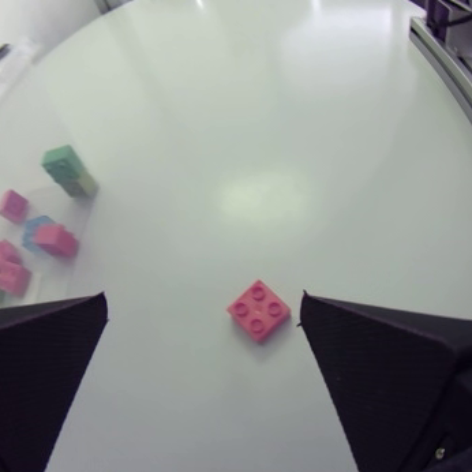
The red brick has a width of 3 cm.
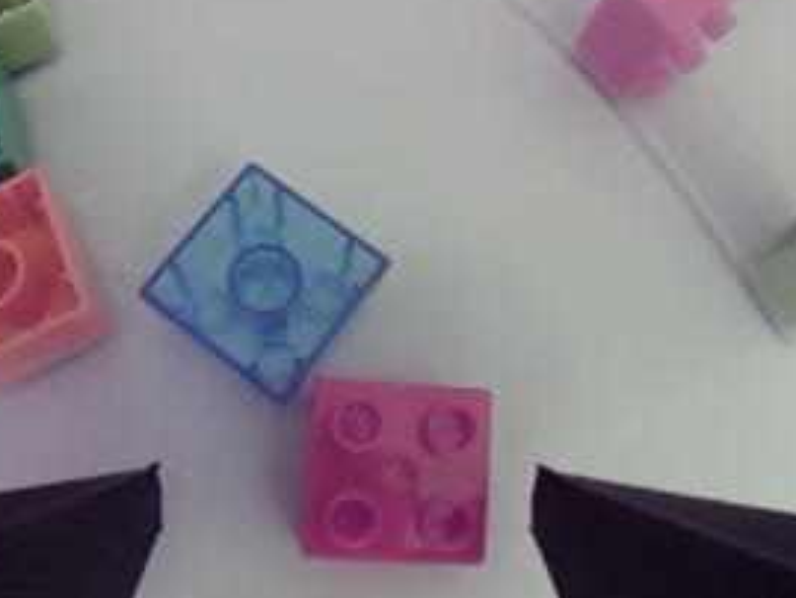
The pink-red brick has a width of 3 cm.
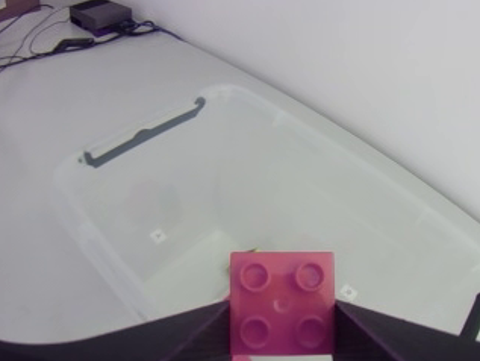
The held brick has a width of 3 cm.
